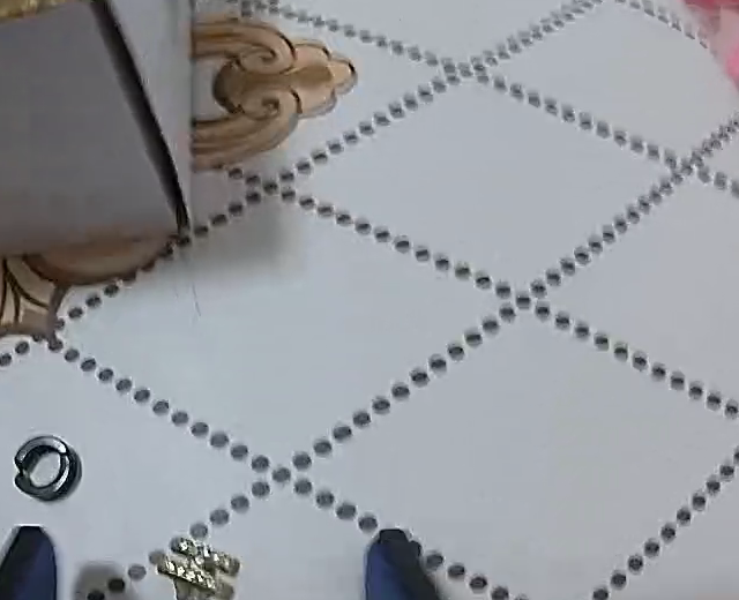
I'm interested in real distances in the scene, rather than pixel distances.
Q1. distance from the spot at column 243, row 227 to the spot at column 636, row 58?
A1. roughly 122 mm

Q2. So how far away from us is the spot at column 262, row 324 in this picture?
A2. roughly 146 mm

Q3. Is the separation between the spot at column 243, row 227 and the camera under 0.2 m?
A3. yes

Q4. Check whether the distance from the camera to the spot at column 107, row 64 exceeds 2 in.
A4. yes

